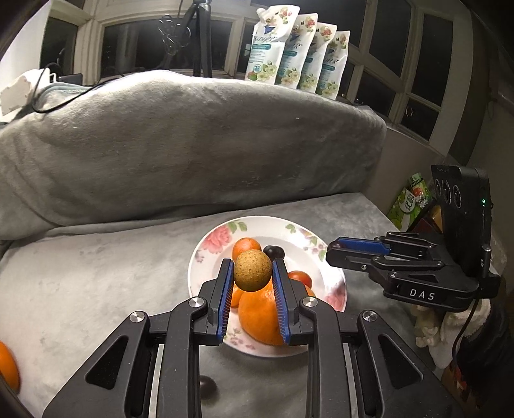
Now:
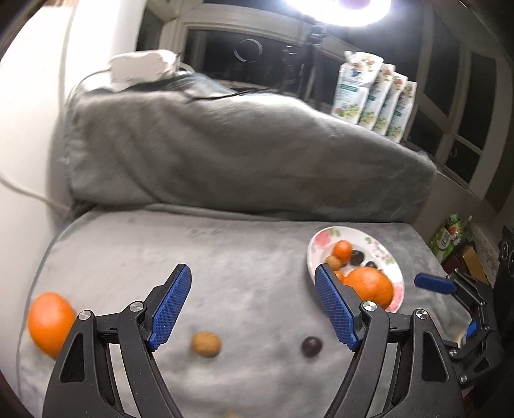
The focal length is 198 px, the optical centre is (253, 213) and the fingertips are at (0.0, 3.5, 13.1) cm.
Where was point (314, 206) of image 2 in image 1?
[212, 195]
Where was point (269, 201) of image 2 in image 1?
[153, 201]
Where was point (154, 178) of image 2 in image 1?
[43, 204]
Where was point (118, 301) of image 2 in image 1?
[33, 336]
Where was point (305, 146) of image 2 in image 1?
[171, 124]
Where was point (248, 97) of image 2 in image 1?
[100, 88]
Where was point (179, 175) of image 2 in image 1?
[58, 196]
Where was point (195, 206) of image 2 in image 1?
[85, 223]
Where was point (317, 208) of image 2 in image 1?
[218, 197]
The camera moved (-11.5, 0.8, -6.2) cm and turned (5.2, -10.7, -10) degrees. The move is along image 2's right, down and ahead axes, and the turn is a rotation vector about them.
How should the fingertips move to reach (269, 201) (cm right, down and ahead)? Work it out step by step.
Same point in image 1: (153, 201)
Lens distortion: too large to triangulate
Estimated depth ~ 33.4 cm
Right of the camera = (x - centre x) * depth / focal length = (269 - 253) * 33.4 / 198 = 2.7 cm
Down from the camera = (y - centre y) * depth / focal length = (201 - 213) * 33.4 / 198 = -2.0 cm
Offset = (right, down, depth) - fingertips = (2.7, -2.0, 33.4) - (0.0, 3.5, 13.1) = (2.7, -5.5, 20.3) cm
If I closed now, would that point be between the fingertips? no
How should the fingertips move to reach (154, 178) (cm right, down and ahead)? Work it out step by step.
Same point in image 1: (43, 204)
Lens distortion: too large to triangulate
Estimated depth ~ 28.5 cm
Right of the camera ~ -15.7 cm
Down from the camera ~ -5.6 cm
Offset = (right, down, depth) - fingertips = (-15.7, -5.6, 28.5) - (0.0, 3.5, 13.1) = (-15.7, -9.1, 15.4) cm
If I closed now, would that point be between the fingertips? no
